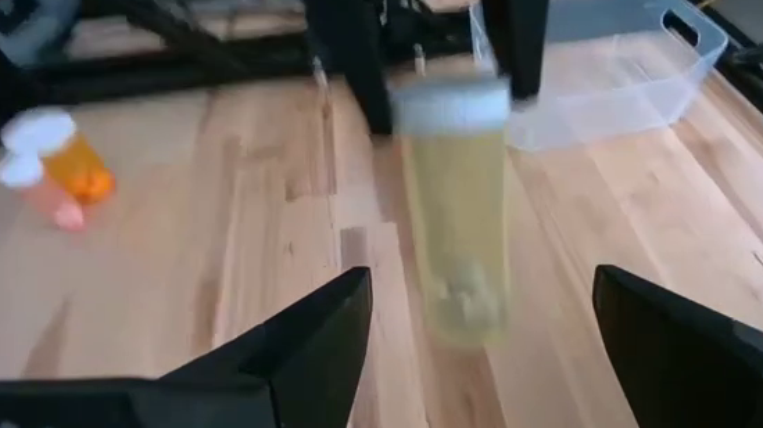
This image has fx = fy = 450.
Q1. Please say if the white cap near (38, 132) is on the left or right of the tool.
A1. left

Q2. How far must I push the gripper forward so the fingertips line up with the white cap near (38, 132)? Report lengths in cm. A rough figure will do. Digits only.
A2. 24

